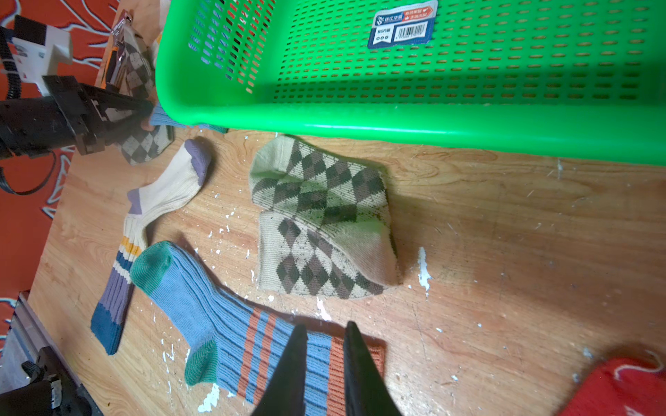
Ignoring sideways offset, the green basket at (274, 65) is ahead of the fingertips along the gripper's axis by 0.25 metres.
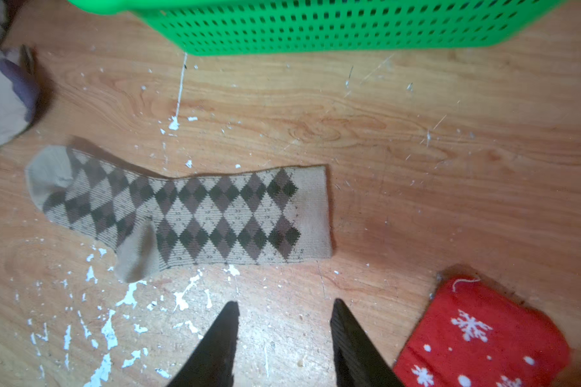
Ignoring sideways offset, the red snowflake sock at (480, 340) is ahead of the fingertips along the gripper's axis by 0.03 metres.
